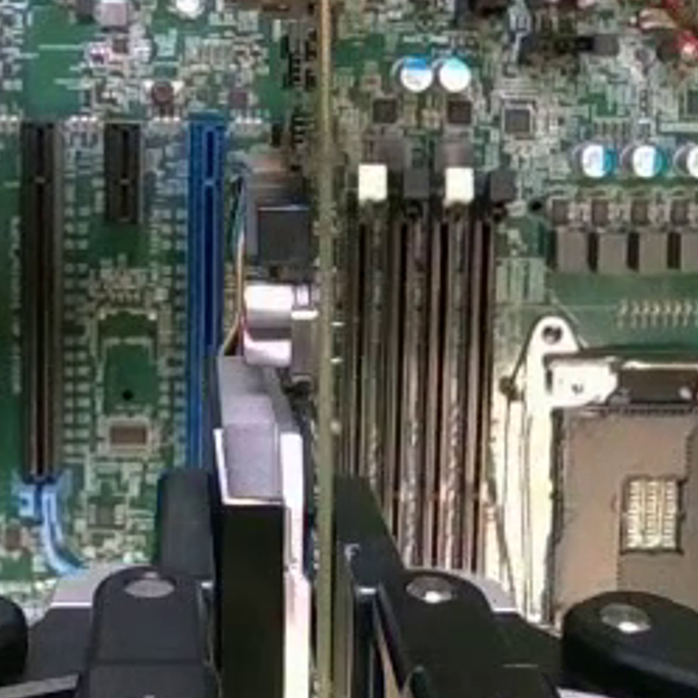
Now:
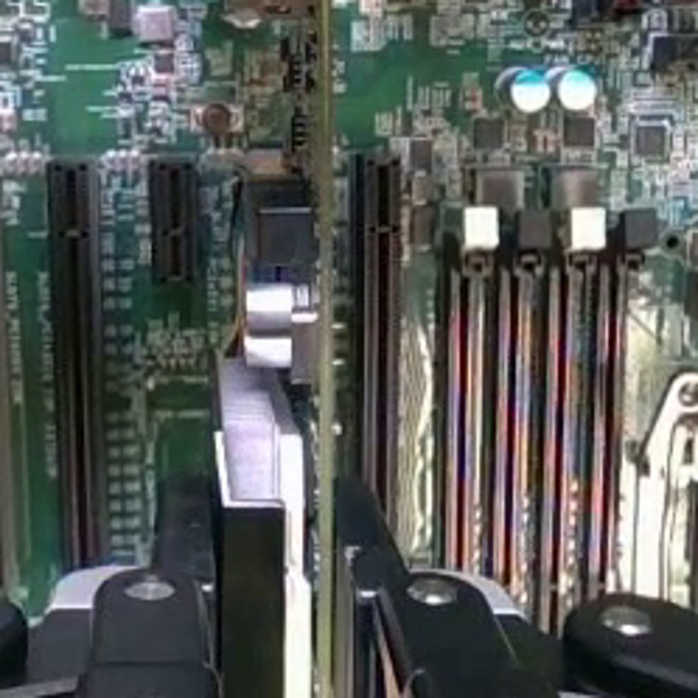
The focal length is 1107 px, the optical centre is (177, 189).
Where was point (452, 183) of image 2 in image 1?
[355, 151]
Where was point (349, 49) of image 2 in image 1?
[271, 38]
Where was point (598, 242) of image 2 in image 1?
[467, 196]
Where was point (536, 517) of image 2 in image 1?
[423, 437]
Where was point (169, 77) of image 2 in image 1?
[124, 56]
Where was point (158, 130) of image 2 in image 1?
[114, 100]
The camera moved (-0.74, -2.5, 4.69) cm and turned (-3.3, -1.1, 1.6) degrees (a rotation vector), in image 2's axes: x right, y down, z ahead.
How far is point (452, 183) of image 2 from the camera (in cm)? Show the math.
Same point in image 1: (355, 151)
Lens distortion: small
With the camera's turn undone = (355, 151) rotated by (3.3, 1.1, -1.6) degrees = (376, 81)
Disparity in y = 81 − 183 = -102 px
Pixels from centre = 81 − 189 = -108 px
Depth = (focal length × move down − pixels from centre × move ahead) ÷ disparity = (1107 × (-2.5) − (-108) × 4.69) ÷ (-102) = (-2767.5 − (-506.52)) ÷ (-102) = -2260.98 ÷ (-102) = 22.2 cm
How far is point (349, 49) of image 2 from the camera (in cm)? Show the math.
Same point in image 1: (271, 38)
Lens distortion: small
With the camera's turn undone = (271, 38) rotated by (3.3, 1.1, -1.6) degrees = (288, -31)
Disparity in y = -31 − 49 = -80 px
Pixels from centre = -31 − 189 = -220 px
Depth = (focal length × move down − pixels from centre × move ahead) ÷ disparity = (1107 × (-2.5) − (-220) × 4.69) ÷ (-80) = (-2767.5 − (-1031.8)) ÷ (-80) = -1735.7 ÷ (-80) = 21.7 cm
